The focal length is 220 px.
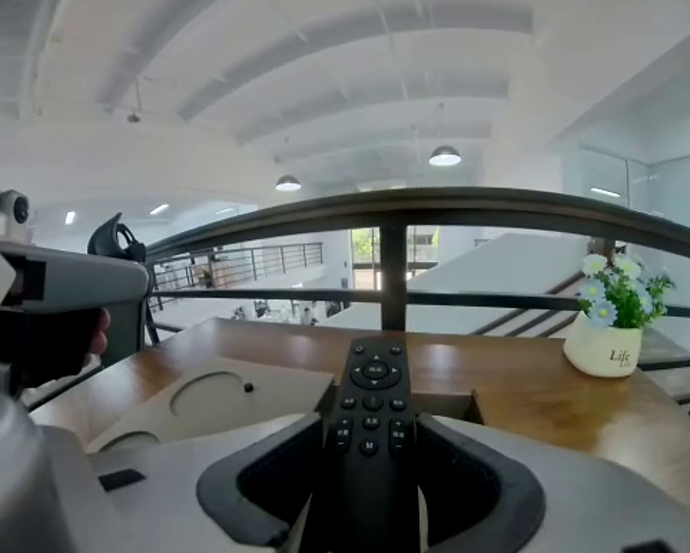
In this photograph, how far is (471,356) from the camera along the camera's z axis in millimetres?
291

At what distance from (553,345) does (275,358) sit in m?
0.510

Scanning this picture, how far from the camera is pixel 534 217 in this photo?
0.340m

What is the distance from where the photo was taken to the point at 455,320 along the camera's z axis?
1726mm

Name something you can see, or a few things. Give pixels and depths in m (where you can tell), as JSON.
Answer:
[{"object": "cardboard container", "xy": [445, 406], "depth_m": 0.173}, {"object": "black remote control", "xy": [367, 476]}]

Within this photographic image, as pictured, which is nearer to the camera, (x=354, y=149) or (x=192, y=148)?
(x=192, y=148)

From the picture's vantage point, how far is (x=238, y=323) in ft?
1.870

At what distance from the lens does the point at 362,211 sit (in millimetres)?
466

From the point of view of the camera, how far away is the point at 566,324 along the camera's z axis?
1360 millimetres

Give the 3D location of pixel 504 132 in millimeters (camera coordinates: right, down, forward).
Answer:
(2868, -2833, 3147)

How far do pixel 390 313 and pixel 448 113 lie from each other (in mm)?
5052

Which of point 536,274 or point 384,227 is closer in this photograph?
point 384,227

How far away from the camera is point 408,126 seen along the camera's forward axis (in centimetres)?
425.0

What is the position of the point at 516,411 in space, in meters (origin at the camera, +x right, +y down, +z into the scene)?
(0.184, 0.142, 0.164)

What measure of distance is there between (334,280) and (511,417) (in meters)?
8.541

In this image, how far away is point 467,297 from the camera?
1.407 feet

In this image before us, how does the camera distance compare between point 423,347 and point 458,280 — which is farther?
point 458,280

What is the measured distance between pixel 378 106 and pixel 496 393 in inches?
195.98
